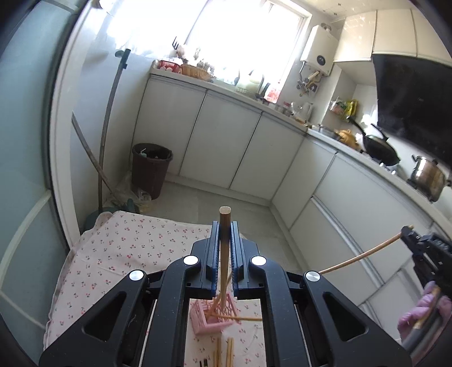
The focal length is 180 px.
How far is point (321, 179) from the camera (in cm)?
98.7
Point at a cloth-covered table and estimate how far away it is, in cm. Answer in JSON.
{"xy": [118, 254], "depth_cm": 38.9}
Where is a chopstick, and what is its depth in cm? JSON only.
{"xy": [224, 254], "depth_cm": 11.6}
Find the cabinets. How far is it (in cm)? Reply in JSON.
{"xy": [226, 141], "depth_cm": 118.5}
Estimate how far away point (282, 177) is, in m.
1.393
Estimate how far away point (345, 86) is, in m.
1.242
